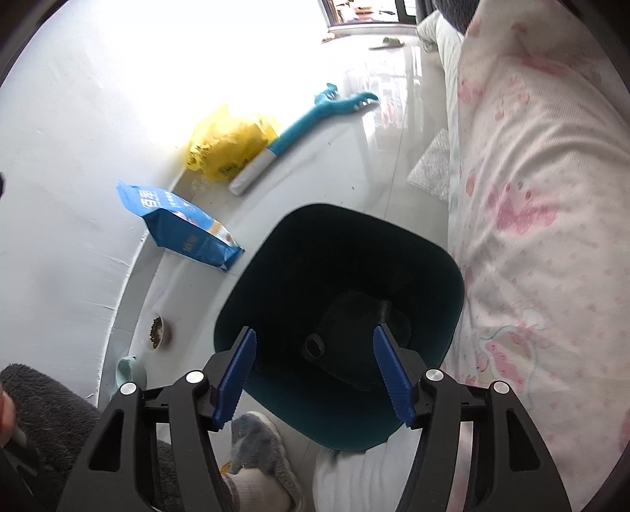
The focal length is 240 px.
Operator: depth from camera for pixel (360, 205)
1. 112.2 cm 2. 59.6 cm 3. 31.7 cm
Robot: 2. 59.6 cm
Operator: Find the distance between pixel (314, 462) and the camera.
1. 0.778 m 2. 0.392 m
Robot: 2. 0.392 m
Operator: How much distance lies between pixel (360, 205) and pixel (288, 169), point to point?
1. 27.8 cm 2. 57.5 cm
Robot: 1. 27.8 cm
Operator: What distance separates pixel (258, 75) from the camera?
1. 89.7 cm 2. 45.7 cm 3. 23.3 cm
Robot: 1. 89.7 cm
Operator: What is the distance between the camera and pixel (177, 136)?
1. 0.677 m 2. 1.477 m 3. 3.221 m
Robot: 1. 0.677 m
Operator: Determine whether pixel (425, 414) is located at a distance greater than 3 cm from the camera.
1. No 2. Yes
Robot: 2. Yes
